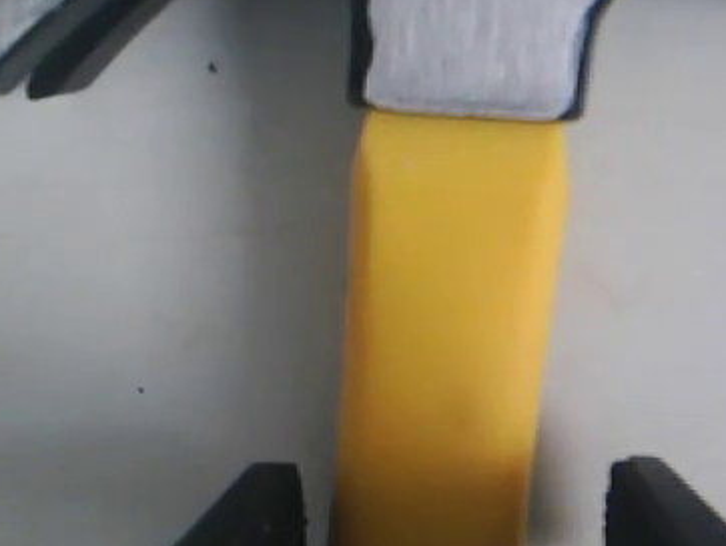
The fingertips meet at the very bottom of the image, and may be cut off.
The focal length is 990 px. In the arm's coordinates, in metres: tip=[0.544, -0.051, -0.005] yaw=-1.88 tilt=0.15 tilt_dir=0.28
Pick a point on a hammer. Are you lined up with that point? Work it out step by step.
Hammer: pixel (444, 416)
Going straight down, the gripper lands at: (459, 535)
Error right in the picture: about -0.002 m
Error up in the picture: about 0.018 m
Picture right, in the arm's axes = (cos(yaw), sin(yaw)) = (cos(-1.88), sin(-1.88)) = (-0.304, -0.953)
Picture up, in the arm's axes = (-sin(yaw), cos(yaw)) = (0.953, -0.304)
Move = error right * picture right + error up * picture up = -0.002 * (-0.304, -0.953) + 0.018 * (0.953, -0.304) = (0.018, -0.004) m
New position = tip + move = (0.544, -0.051) + (0.018, -0.004) = (0.562, -0.055) m
Distance to move = sqrt(0.018^2 + (-0.004)^2) = 0.018 m
Lined up (within 0.02 m)? 0.018 < 0.02, so yes
